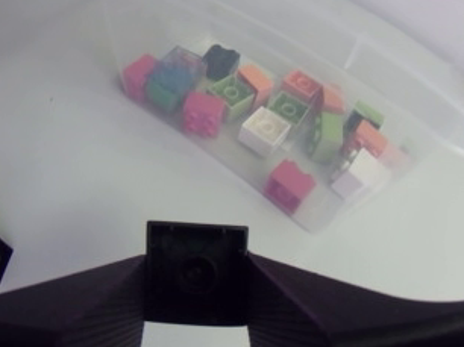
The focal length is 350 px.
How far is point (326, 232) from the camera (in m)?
0.263
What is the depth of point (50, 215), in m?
0.254
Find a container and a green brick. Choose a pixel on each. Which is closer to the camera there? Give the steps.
Container: at (249, 43), depth ≈ 16.2 cm
Green brick: at (232, 90), depth ≈ 20.6 cm
Depths: 16.2 < 20.6
Closer to the camera: container
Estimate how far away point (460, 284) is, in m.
0.239
